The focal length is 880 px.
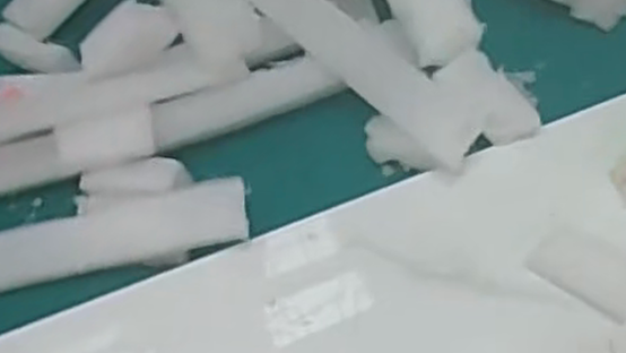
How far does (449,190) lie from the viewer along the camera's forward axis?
438 mm

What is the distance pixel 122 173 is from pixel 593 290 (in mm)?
238

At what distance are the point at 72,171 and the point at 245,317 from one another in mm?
117

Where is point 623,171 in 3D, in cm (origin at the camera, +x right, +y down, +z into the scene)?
(15.2, -0.3, 41.5)

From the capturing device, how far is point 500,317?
1.288ft

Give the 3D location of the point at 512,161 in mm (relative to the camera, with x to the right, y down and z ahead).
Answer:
(101, -8, 435)

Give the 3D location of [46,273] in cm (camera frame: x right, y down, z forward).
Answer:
(-13.3, 4.9, 46.1)

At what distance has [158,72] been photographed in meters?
0.465

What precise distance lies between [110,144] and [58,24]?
131mm

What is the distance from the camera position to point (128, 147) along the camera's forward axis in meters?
0.451

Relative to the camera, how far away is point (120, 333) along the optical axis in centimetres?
42.5

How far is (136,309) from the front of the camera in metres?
0.433

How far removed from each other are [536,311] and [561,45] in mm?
179

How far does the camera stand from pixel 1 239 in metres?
0.465

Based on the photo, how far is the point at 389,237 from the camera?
0.430 m

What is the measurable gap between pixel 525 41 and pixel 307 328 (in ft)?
0.716

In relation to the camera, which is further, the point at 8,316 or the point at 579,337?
the point at 8,316

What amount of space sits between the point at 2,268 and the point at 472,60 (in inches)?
10.19

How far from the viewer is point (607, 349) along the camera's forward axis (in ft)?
1.233
